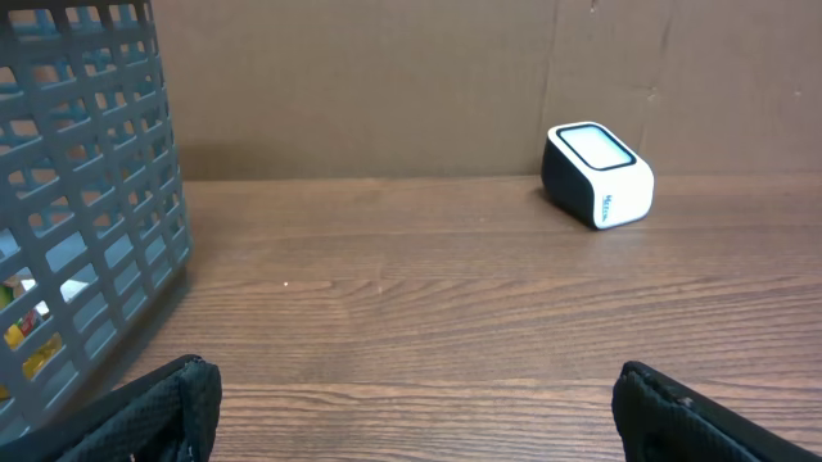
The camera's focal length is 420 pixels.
Is the basket at [95, 236] leftward or rightward of the gripper?
A) right
B) left
B

What depth does the camera see the basket at [95, 236] at?
A) 254 millimeters
B) 480 millimeters
C) 134 millimeters
D) 907 millimeters
A

